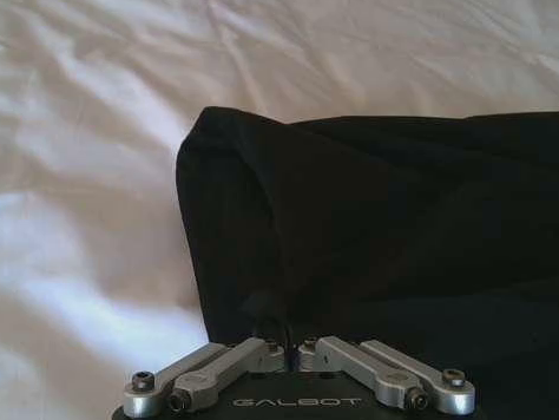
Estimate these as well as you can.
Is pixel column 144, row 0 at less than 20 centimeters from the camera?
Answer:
No.
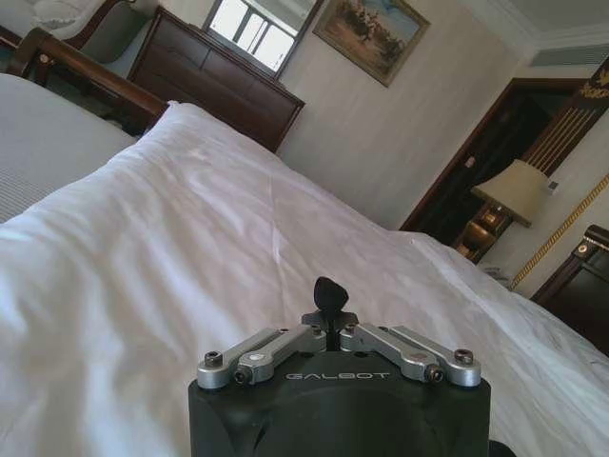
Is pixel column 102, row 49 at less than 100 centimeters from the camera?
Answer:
No.
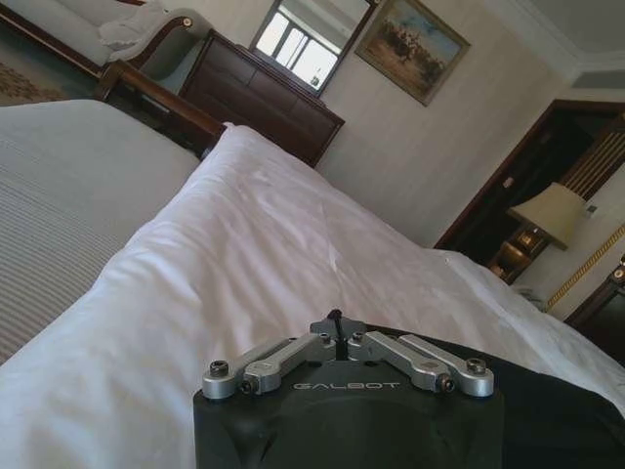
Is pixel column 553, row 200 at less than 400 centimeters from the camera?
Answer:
Yes.
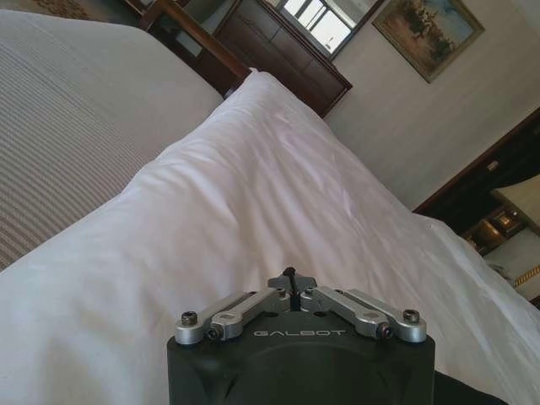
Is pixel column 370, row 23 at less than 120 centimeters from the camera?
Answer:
No.
